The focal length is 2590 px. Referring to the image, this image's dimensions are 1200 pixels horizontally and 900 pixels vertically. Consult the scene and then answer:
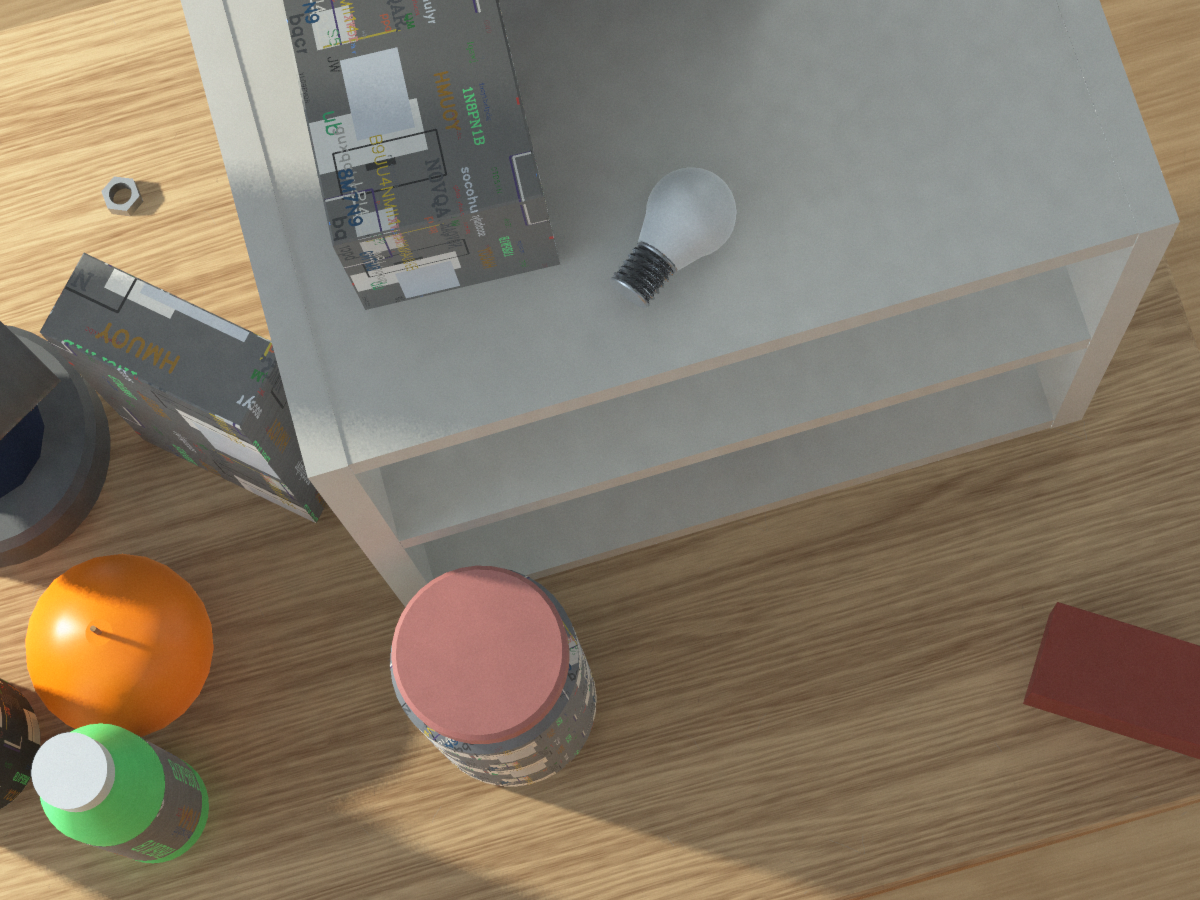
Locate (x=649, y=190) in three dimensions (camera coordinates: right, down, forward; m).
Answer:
(0.018, -0.092, 0.916)

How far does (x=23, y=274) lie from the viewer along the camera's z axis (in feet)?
4.003

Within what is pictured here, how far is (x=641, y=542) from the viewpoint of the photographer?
45.68 inches

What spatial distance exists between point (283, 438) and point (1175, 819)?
40.15 inches

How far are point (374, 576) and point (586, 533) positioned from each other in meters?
0.100

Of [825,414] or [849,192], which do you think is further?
[825,414]

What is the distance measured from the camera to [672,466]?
1.038 meters

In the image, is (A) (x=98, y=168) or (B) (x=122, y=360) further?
(A) (x=98, y=168)

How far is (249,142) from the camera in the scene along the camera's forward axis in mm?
928

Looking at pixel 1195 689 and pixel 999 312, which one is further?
pixel 1195 689

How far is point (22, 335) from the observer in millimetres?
1177

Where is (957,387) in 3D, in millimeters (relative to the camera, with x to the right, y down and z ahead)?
(161, -28, 1166)

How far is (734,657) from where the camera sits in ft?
3.798

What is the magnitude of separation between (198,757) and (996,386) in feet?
1.297

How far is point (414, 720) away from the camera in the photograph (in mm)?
1031

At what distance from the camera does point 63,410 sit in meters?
1.167

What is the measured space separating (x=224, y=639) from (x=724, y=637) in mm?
226
